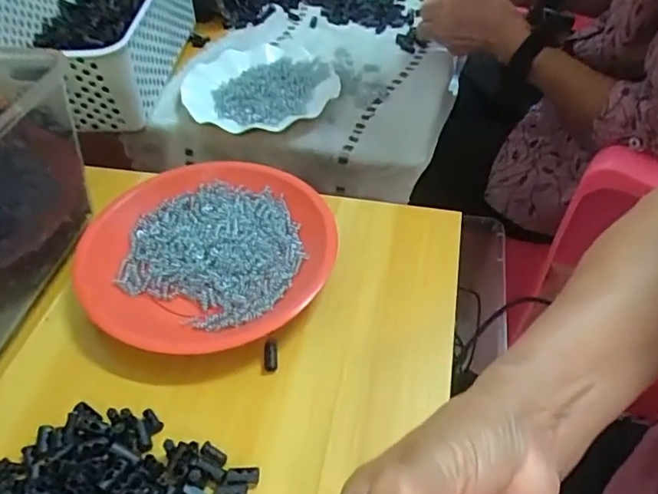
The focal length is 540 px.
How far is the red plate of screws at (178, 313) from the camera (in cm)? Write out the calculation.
Opposite edges: (74, 255), (337, 254)
Physical size ≈ 21.0 cm
Apparent size = √((337 − 74)² + (255 − 254)²) = 263 px
Depth = focal length × physical size / apparent size = 540 × 21.0 / 263 = 43.1 cm
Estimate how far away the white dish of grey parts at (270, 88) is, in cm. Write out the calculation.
Opposite edges: (180, 92), (340, 84)
Physical size ≈ 20.1 cm
Apparent size = √((340 − 180)² + (92 − 84)²) = 160 px
Depth = focal length × physical size / apparent size = 540 × 20.1 / 160 = 67.8 cm
